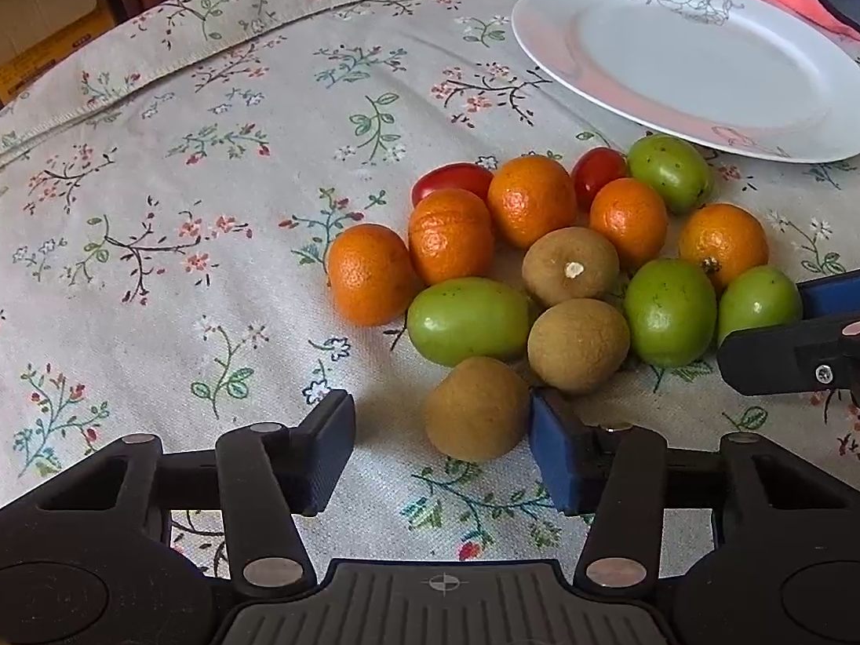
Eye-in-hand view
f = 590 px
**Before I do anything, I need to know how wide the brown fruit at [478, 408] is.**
About 2.9 centimetres.

